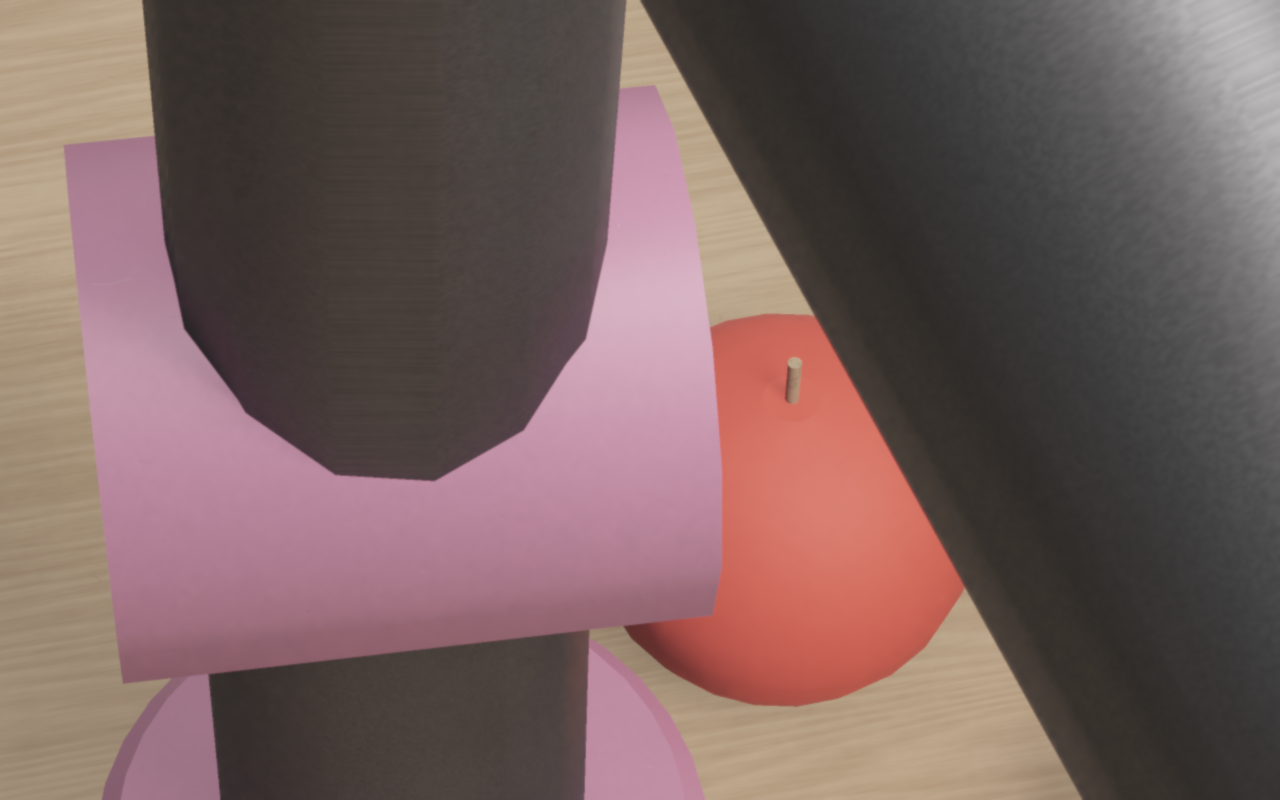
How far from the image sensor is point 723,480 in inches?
29.39

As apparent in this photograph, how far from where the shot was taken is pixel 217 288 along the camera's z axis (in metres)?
0.571

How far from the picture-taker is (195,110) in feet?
1.761

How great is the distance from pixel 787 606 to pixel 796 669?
15mm

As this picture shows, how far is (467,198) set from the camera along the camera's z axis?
0.538m

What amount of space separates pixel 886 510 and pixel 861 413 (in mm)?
18

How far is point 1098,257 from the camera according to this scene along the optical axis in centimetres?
33.2

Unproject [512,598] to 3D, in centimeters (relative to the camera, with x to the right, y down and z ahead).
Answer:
(-1.8, 2.9, 61.5)

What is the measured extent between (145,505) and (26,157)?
11.33 inches

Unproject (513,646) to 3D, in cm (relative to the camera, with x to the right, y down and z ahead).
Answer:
(-1.9, 3.7, 64.8)

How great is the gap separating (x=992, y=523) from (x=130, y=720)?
462 millimetres

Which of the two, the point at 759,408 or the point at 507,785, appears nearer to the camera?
the point at 507,785

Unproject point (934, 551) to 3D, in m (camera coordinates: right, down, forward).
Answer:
(0.052, 0.027, 0.755)

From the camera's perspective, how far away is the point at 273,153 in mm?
531

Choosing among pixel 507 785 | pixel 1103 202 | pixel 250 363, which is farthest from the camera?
pixel 507 785

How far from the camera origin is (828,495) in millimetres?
745

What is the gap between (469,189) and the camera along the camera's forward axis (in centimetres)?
53.7

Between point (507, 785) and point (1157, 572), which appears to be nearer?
point (1157, 572)

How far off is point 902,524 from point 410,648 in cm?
14.7

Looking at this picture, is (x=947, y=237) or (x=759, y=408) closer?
(x=947, y=237)

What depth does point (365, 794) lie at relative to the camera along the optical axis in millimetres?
670

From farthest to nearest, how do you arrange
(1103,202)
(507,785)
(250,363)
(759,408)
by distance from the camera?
(759,408) → (507,785) → (250,363) → (1103,202)

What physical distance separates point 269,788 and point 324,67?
20.0 cm
